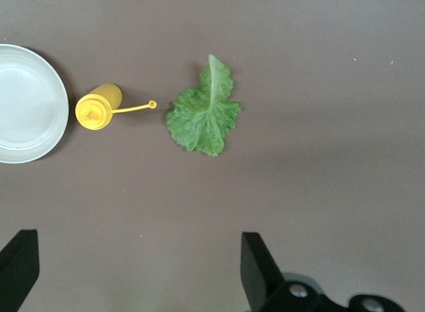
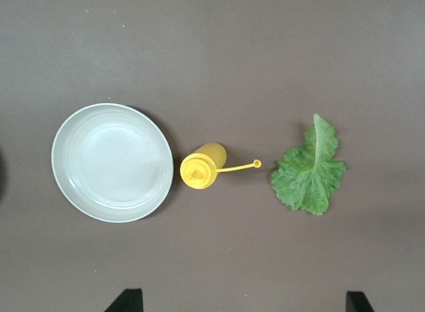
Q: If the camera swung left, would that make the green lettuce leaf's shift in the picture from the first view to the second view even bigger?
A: yes
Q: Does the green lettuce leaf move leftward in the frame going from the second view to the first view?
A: yes
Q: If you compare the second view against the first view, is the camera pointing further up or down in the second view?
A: up
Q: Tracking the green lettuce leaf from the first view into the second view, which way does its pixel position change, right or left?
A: right
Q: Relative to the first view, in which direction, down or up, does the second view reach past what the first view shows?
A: up
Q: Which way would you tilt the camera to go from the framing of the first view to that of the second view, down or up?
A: up
